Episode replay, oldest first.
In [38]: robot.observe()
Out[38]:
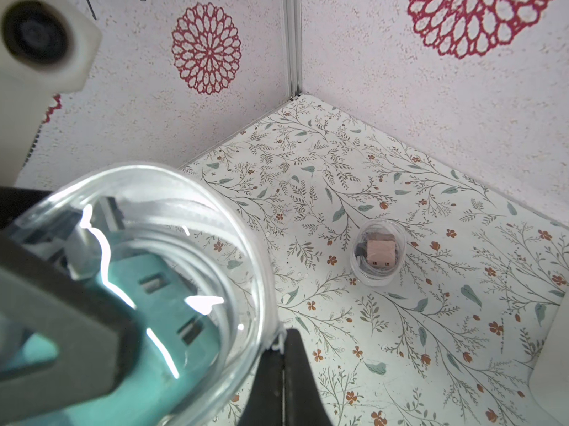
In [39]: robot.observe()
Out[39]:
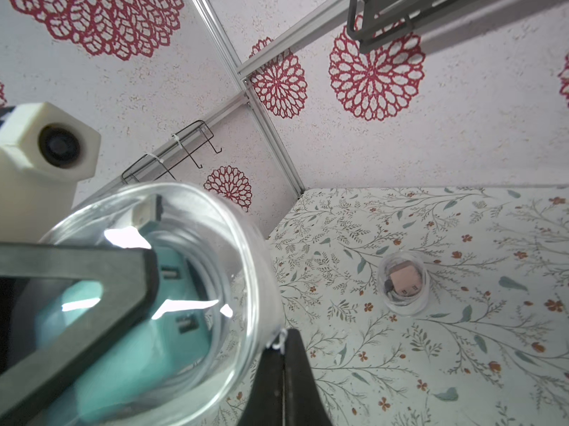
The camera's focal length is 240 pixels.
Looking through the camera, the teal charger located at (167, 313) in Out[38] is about 2.5 in away.
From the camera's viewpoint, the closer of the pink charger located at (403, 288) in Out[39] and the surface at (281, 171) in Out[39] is the pink charger located at (403, 288) in Out[39].
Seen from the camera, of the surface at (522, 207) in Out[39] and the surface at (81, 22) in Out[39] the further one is the surface at (81, 22) in Out[39].
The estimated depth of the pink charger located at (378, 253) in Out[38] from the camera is 15.0 in.
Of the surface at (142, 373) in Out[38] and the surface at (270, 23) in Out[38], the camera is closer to the surface at (142, 373) in Out[38].
